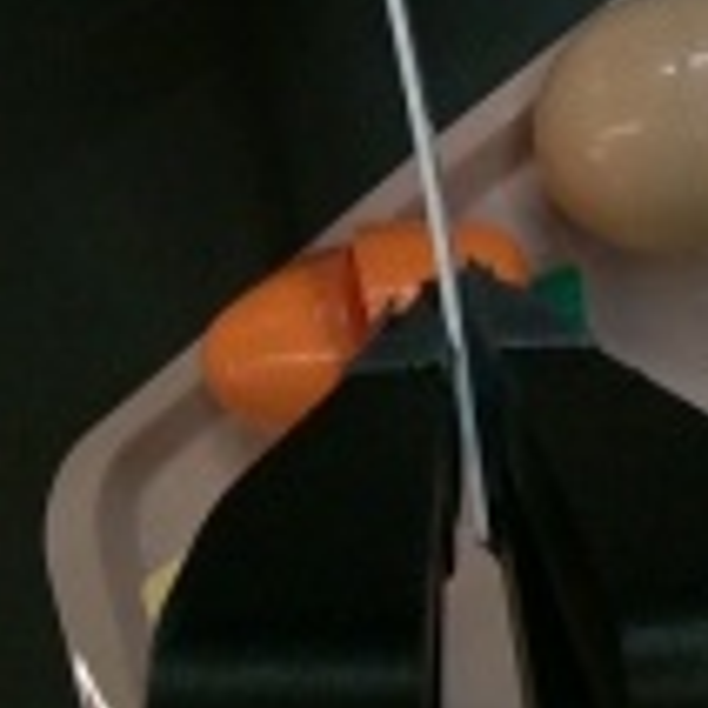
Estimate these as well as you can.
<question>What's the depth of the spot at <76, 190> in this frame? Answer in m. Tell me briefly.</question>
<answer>About 0.258 metres.</answer>
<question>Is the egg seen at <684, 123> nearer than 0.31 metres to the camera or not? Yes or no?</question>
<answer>yes</answer>
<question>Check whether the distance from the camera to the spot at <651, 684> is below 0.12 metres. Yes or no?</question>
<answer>yes</answer>
